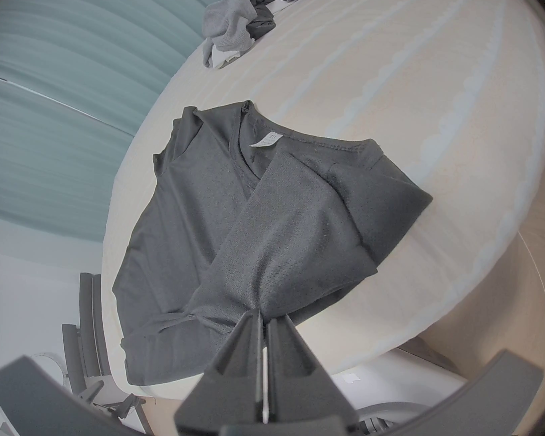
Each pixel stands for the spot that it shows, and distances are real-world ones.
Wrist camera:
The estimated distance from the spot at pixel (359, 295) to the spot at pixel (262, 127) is seven inches.
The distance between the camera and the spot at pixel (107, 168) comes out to forty-seven inches.
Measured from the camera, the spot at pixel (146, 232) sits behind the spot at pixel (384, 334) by eight inches.
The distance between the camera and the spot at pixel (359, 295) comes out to four inches.
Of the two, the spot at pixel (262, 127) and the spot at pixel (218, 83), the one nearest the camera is the spot at pixel (262, 127).
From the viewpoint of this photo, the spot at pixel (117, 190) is thirty-two inches away.
